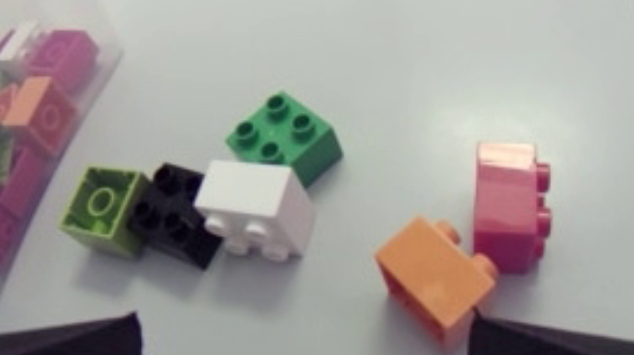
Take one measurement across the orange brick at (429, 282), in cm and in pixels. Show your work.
Actual size ≈ 2.2 cm
Edges: (407, 305), (462, 251)
Apparent size = √((462 - 407)² + (305 - 251)²) = 77 px
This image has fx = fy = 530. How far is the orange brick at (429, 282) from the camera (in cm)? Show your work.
Depth = focal length · actual size / apparent size = 530 · 2.2 / 77 = 15.1 cm
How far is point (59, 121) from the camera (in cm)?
25.4
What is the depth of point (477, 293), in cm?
13.6
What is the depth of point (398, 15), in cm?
24.4
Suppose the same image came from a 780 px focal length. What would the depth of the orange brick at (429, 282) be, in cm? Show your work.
Depth = focal length · actual size / apparent size = 780 · 2.2 / 77 = 22.3 cm
